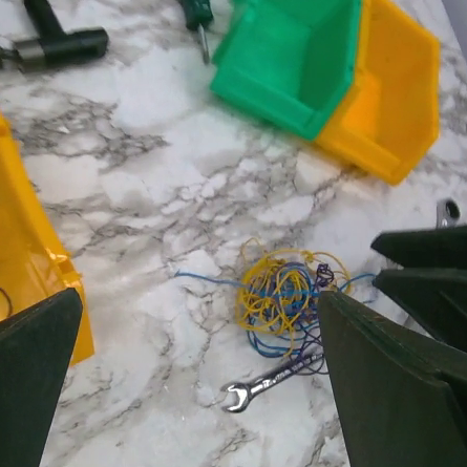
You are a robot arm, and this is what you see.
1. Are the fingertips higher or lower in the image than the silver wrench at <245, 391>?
higher
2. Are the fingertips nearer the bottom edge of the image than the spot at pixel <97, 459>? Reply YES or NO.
NO
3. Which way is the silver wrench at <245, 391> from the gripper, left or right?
right
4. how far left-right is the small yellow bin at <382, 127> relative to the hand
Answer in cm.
20.7 cm right
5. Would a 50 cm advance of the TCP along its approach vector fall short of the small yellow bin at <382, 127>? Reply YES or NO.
NO
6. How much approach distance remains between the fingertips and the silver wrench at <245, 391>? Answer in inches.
2.0 in
